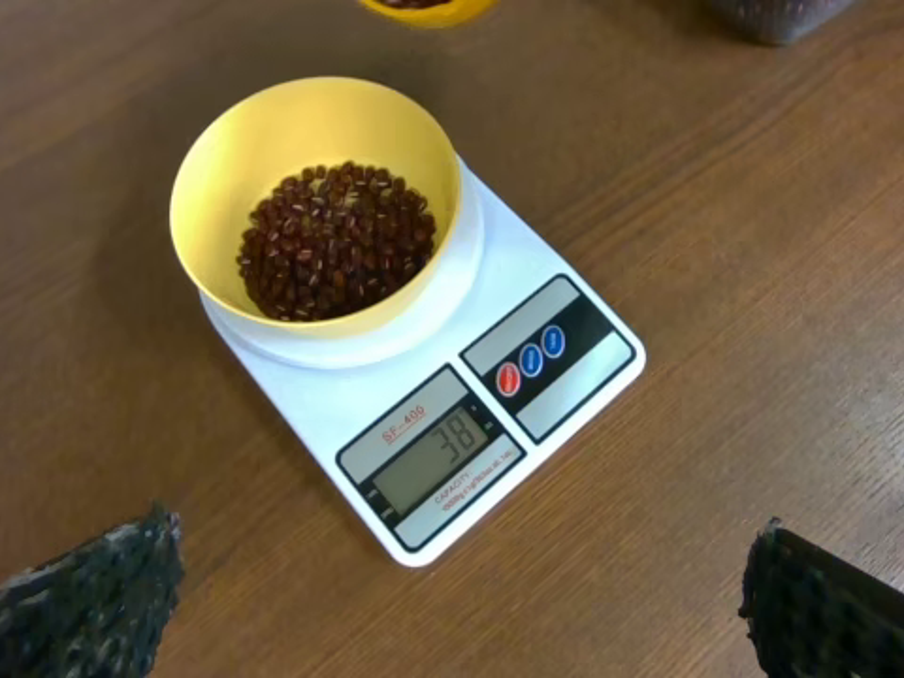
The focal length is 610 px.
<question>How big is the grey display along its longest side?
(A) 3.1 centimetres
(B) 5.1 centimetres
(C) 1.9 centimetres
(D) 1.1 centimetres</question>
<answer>B</answer>
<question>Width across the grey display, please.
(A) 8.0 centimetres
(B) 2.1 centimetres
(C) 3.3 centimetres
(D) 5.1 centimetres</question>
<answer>B</answer>
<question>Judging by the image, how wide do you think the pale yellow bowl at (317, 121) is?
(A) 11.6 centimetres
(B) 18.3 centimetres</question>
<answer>A</answer>
